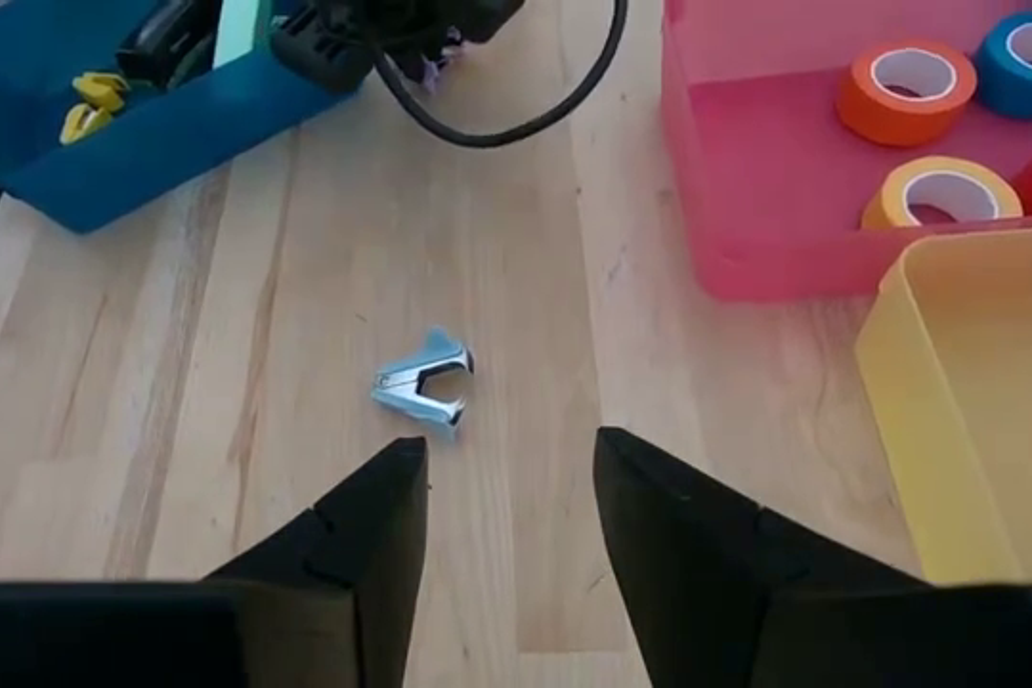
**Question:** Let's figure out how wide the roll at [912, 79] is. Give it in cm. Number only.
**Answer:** 6.2

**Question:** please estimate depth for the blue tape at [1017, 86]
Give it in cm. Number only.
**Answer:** 34.4

